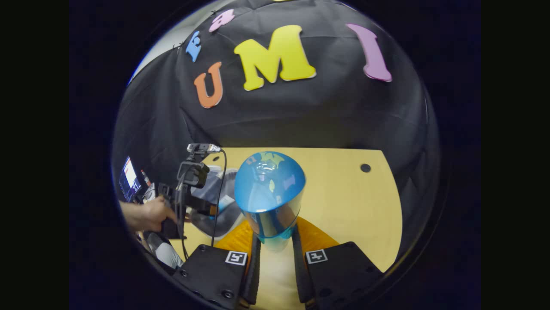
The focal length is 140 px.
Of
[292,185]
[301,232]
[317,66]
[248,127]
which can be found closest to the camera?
[292,185]

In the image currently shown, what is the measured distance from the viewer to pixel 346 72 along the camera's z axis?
40.2 centimetres

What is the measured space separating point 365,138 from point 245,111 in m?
0.636

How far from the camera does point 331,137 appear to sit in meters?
0.656

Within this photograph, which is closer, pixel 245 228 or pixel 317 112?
pixel 245 228

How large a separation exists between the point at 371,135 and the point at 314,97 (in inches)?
13.60

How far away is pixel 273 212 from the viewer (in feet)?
0.211

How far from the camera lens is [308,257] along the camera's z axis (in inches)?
2.65

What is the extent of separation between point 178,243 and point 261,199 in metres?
0.622

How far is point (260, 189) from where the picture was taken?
6.6cm

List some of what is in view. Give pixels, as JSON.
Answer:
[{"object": "pale wooden desk", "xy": [343, 202]}]

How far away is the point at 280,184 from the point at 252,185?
0.044 ft

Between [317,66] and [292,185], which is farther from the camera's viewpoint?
[317,66]

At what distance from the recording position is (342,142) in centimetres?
65.2

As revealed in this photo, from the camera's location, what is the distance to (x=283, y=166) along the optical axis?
72mm

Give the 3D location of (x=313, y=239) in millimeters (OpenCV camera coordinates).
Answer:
(31, 62, 93)

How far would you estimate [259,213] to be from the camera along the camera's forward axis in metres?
0.063

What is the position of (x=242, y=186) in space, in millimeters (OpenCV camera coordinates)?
(-16, 10, 72)
